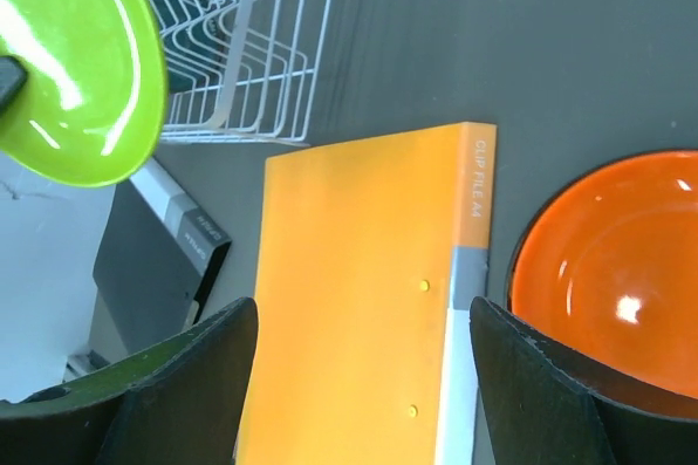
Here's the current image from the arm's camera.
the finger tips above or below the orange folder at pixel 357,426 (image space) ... above
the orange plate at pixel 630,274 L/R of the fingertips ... right
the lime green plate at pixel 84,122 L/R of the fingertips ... left
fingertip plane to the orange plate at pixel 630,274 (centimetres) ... 6.1
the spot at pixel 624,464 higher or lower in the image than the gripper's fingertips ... lower
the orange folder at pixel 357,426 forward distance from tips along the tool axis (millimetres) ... 36
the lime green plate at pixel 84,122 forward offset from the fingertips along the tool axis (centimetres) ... 13.5
